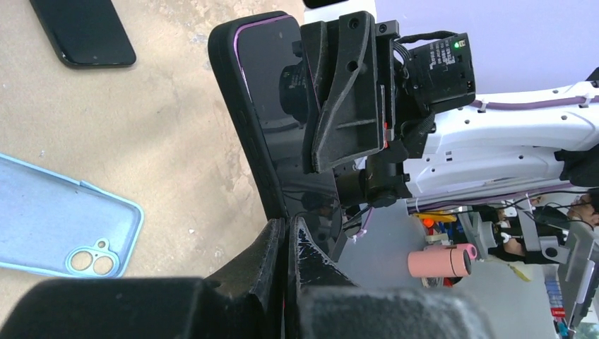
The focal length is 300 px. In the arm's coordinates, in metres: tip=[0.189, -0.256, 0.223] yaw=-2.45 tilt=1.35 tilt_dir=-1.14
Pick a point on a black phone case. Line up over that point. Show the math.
Black phone case: at (221, 39)
Going straight down, the gripper lands at: (117, 257)
Offset right in the picture ≈ -0.060 m (measured in the arm's xy plane; from this camera angle, the point appears right of the landing spot)
Offset up in the picture ≈ 0.059 m
Picture right, in the arm's axes = (cos(yaw), sin(yaw)) = (cos(-2.45), sin(-2.45)) = (-0.770, -0.638)
Picture up, in the arm's axes = (-sin(yaw), cos(yaw)) = (0.638, -0.770)
Move = offset right × picture right + offset up × picture up = -0.060 × (-0.770, -0.638) + 0.059 × (0.638, -0.770) = (0.084, -0.007) m
New position = tip + move = (0.189, -0.256) + (0.084, -0.007) = (0.273, -0.263) m
Distance to move = √(0.084² + (-0.007)²) = 0.084 m
Lined up before moving (within 0.02 m)? 0.084 ≥ 0.02, so no
